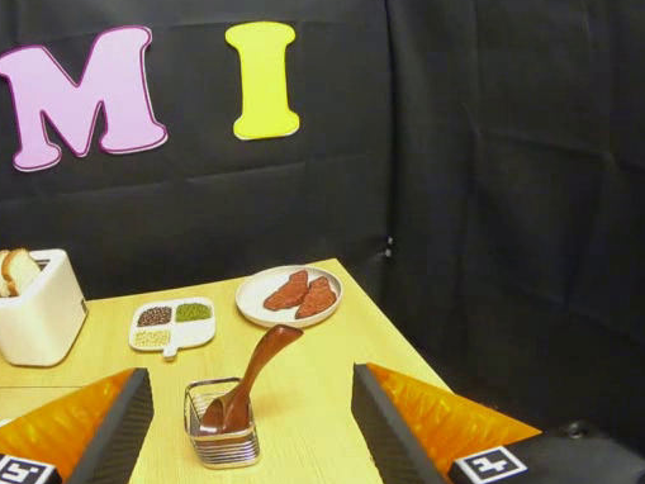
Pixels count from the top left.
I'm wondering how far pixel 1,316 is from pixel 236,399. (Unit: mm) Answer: 426 mm.
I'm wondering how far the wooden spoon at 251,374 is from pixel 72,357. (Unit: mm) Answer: 407 mm.
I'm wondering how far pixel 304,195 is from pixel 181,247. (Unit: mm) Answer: 333 mm.
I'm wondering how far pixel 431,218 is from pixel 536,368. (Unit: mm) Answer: 503 mm.
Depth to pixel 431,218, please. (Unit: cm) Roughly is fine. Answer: 102 cm.
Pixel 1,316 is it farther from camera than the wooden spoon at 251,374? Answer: Yep.
